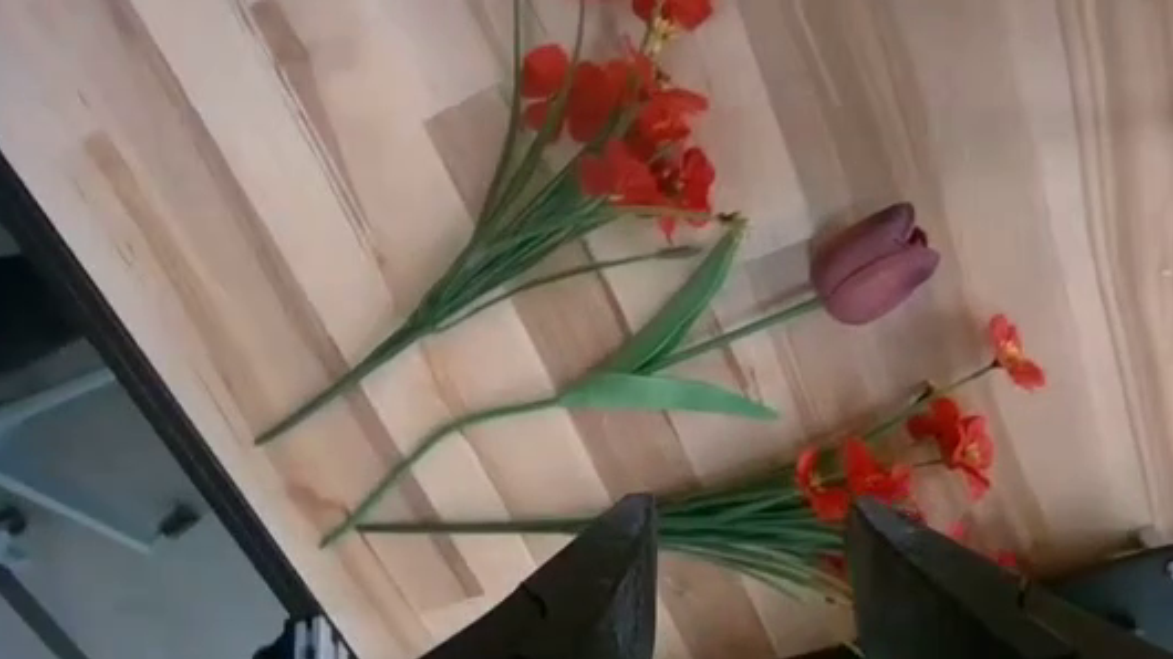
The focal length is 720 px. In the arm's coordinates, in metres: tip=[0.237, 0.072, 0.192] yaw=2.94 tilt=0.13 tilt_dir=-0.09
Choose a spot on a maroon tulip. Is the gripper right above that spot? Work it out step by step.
Maroon tulip: pixel (877, 262)
Going straight down, the gripper lands at: (783, 266)
Error right in the picture ≈ 0.035 m
Error up in the picture ≈ 0.008 m
Picture right, in the arm's axes = (cos(yaw), sin(yaw)) = (cos(2.94), sin(2.94)) = (-0.980, 0.200)
Picture up, in the arm's axes = (-sin(yaw), cos(yaw)) = (-0.200, -0.980)
Move = error right × picture right + error up × picture up = 0.035 × (-0.980, 0.200) + 0.008 × (-0.200, -0.980) = (-0.036, -0.001) m
Goal = tip + move = (0.237, 0.072) + (-0.036, -0.001) = (0.201, 0.071) m
Distance to move = √((-0.036)² + (-0.001)²) = 0.036 m
Lined up (within 0.02 m)? 0.036 ≥ 0.02, so no
